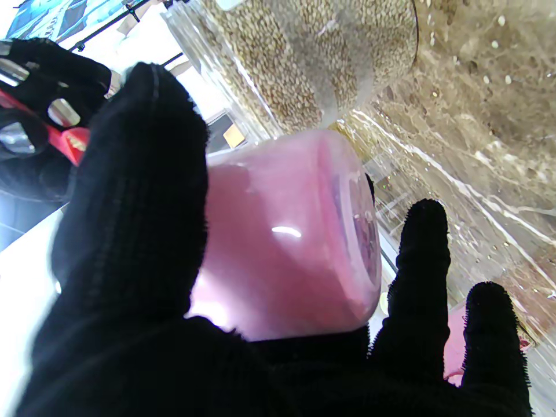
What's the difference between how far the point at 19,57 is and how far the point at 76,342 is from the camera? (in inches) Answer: 5.8 inches
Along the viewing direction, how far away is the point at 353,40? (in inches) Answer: 5.0 inches
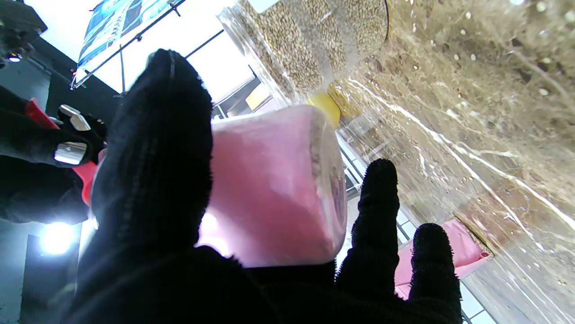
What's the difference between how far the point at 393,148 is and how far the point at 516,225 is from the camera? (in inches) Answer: 5.4 inches
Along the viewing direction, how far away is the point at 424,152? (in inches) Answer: 9.2 inches
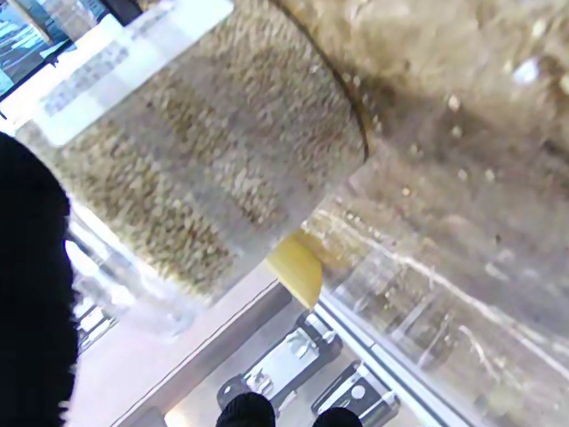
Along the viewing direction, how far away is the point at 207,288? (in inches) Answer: 5.5 inches
